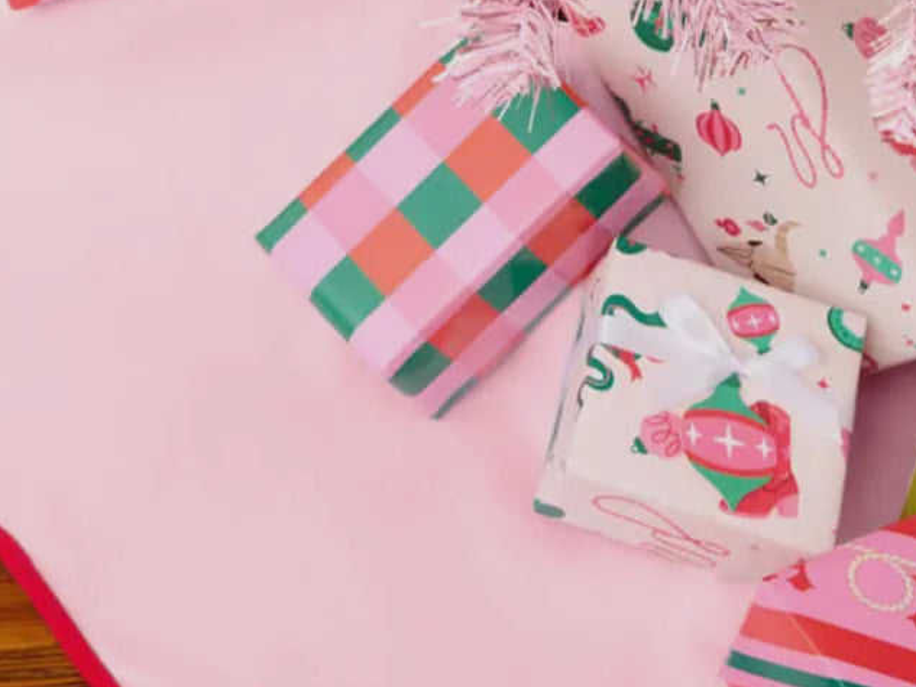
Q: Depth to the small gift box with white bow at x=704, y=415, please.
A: 63.4 inches
